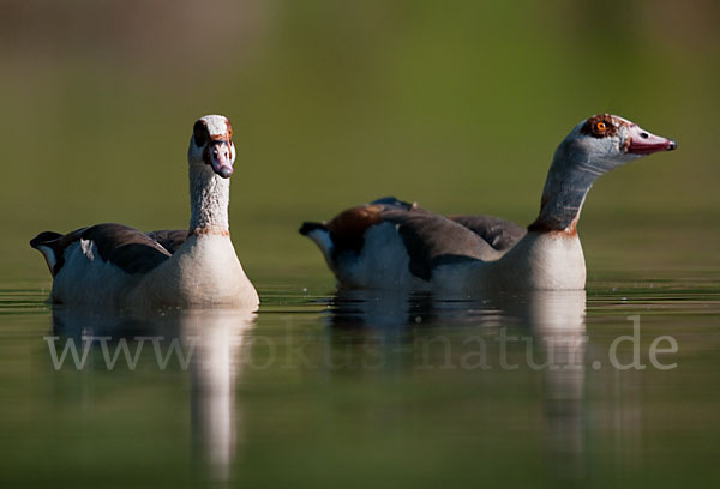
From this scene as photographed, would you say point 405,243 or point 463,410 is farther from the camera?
point 405,243

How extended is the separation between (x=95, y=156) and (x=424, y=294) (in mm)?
27690

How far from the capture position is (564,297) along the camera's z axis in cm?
1655

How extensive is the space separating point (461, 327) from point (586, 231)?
10843mm

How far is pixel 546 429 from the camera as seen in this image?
384 inches

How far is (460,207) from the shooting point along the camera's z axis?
93.9 ft

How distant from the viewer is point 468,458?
358 inches

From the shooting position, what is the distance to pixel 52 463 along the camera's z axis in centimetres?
905

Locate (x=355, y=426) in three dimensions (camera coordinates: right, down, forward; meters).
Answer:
(-0.02, 1.01, 9.86)

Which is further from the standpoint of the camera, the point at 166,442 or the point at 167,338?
the point at 167,338

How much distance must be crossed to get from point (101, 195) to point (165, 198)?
1118 millimetres

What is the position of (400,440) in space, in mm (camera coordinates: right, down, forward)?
(214, 1046, 9492)

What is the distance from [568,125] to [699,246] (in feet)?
138

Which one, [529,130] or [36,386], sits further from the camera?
[529,130]

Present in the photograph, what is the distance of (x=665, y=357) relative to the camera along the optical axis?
40.7ft

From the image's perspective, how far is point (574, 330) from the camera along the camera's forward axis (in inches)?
549

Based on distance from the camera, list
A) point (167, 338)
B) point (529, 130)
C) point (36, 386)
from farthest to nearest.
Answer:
point (529, 130) > point (167, 338) > point (36, 386)

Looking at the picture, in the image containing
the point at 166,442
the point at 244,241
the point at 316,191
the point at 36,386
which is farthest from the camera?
the point at 316,191

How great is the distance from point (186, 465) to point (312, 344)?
423 cm

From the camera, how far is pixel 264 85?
77750mm

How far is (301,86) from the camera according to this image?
259 feet

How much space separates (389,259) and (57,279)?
146 inches

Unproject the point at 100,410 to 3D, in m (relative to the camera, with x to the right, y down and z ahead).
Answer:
(-1.51, 0.97, 10.36)
